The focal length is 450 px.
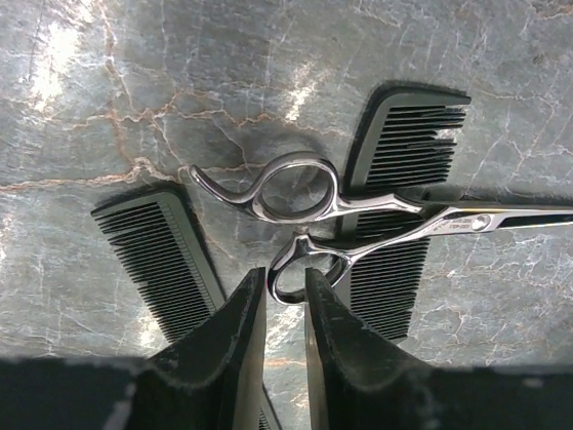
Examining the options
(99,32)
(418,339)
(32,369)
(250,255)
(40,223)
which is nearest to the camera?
(32,369)

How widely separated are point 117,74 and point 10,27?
0.078 ft

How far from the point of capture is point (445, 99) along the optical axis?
127 millimetres

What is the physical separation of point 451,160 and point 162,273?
0.333 feet

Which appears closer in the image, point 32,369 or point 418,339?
point 32,369

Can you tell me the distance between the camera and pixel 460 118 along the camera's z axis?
0.13m

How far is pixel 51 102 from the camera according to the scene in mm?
111

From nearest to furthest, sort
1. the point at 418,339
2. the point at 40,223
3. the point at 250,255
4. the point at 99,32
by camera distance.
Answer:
the point at 99,32 < the point at 40,223 < the point at 250,255 < the point at 418,339

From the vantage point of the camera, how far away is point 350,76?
120 mm

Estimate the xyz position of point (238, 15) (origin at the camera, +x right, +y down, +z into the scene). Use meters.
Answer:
(-0.011, -0.047, 0.107)

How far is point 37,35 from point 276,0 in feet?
0.18

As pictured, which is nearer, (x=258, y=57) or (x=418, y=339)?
(x=258, y=57)

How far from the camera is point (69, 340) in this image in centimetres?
16.2

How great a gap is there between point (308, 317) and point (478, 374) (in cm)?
7.5

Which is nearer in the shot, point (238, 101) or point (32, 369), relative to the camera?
point (32, 369)

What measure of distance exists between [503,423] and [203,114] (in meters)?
0.10

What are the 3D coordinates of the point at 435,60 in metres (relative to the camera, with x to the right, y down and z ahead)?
(0.041, -0.042, 0.121)

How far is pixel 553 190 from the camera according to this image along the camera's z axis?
15.8 centimetres

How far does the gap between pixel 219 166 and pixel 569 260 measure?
0.502 ft

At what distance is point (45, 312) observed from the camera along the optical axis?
15.3 centimetres

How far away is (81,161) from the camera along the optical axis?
122mm

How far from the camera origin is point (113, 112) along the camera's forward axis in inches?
4.54

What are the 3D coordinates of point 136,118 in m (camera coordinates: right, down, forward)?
(-0.039, -0.025, 0.117)
